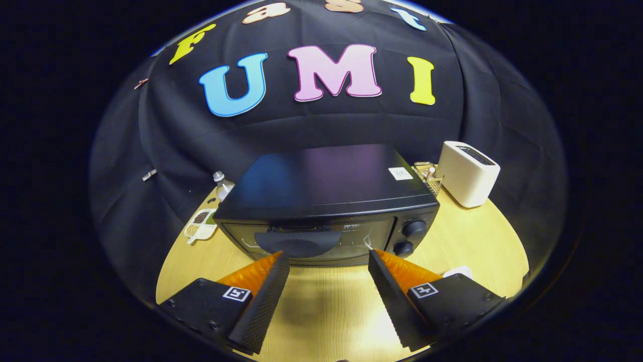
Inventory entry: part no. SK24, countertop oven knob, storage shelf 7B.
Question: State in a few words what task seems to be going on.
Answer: Apparently approaching or operating a countertop oven.

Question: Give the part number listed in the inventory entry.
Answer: SK24

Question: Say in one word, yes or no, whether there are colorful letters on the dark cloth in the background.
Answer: Yes

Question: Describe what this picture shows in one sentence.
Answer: A fisheye view from a two-fingered gripper shows a black countertop oven on a light wooden table, with a white appliance beside it and colorful letters on a dark curtain behind.

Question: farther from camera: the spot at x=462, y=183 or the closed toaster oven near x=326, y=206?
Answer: The spot at x=462, y=183.

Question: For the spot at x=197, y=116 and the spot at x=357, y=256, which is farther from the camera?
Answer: The spot at x=197, y=116.

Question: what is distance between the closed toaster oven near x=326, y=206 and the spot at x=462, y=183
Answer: 44.7 cm.

